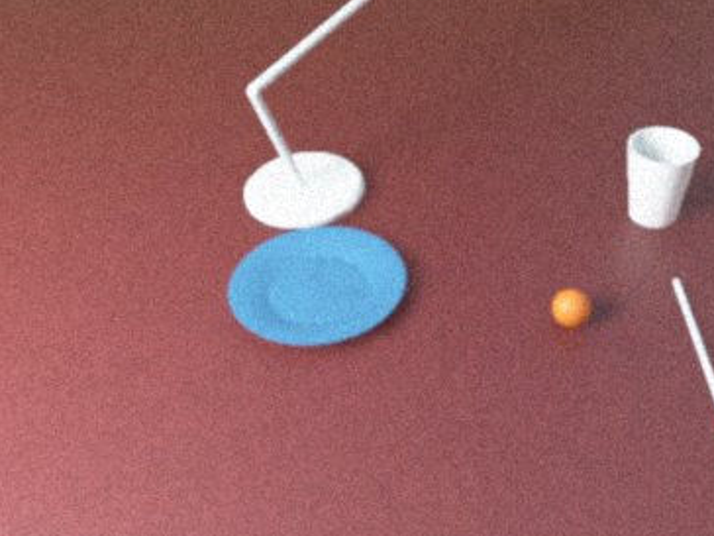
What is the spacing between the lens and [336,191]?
1.13 metres

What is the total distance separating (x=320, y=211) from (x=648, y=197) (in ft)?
1.31

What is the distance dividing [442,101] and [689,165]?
441 millimetres

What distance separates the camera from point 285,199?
1.12 meters

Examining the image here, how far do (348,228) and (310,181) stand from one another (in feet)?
0.37

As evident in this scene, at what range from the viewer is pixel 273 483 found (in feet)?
2.68

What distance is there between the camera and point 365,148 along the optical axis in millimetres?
1232

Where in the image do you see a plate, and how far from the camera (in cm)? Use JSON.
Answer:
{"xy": [316, 285], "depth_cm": 101.3}

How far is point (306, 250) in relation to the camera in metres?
1.06

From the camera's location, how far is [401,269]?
1003mm

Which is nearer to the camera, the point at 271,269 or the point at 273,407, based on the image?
the point at 273,407

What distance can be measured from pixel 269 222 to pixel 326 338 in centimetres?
23.1

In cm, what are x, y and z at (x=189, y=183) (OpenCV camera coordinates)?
(-22.6, -11.5, 119.8)

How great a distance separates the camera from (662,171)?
982mm

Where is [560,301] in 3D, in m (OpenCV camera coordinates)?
(0.215, 0.036, 0.916)

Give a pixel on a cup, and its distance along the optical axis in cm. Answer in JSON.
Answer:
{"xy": [660, 179], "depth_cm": 99.1}

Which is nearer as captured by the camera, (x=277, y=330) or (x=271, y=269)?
(x=277, y=330)

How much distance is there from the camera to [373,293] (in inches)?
38.97

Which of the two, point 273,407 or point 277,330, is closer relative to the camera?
point 273,407
